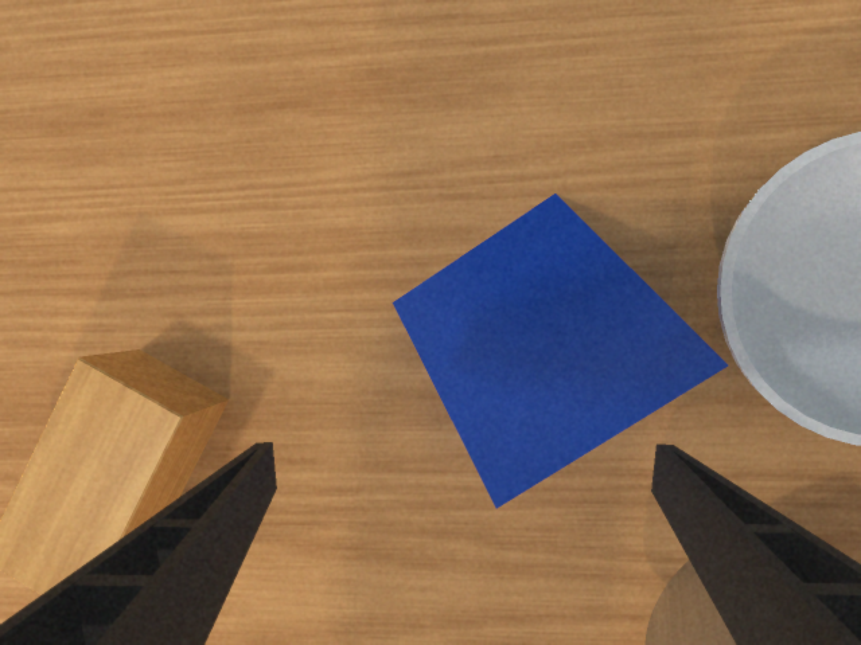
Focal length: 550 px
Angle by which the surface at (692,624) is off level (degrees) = 90 degrees
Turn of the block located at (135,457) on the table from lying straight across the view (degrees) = 62 degrees
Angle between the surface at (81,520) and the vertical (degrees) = 90 degrees
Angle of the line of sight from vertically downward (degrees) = 6 degrees
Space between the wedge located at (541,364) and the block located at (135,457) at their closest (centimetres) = 6.6 cm
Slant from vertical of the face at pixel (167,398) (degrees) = 1 degree
